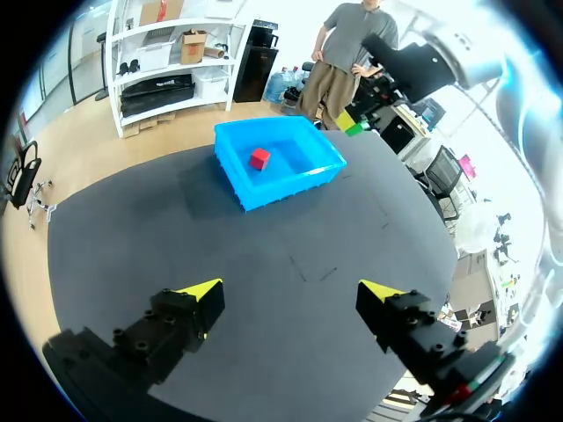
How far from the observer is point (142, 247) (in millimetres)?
218

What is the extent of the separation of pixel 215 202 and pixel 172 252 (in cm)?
11.4

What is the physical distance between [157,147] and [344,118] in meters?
1.440

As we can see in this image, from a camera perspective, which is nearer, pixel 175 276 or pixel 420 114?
pixel 175 276

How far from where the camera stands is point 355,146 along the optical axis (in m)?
0.571

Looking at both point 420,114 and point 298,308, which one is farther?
point 420,114

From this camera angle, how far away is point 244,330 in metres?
0.220

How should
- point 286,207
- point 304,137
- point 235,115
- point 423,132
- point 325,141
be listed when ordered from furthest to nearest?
point 423,132
point 235,115
point 304,137
point 325,141
point 286,207

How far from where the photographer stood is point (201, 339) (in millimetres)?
67

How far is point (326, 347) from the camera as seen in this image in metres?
0.239

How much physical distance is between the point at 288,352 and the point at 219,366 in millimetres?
103

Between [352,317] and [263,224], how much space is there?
0.230m

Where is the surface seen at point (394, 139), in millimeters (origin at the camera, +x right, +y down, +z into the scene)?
(1392, -1009, 2032)

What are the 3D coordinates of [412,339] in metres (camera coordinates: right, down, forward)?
(0.047, 0.048, 0.047)

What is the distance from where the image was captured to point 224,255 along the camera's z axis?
0.868 ft

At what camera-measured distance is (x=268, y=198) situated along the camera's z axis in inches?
12.34

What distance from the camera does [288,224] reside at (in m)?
0.328

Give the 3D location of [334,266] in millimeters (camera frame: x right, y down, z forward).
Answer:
(81, 93, 318)

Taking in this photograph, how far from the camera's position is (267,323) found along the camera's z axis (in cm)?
23.5

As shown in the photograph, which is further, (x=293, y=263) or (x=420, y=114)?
(x=420, y=114)

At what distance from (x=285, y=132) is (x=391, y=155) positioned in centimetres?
50.2

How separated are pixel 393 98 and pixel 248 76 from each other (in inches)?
72.80

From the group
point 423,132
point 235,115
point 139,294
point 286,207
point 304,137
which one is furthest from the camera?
point 423,132
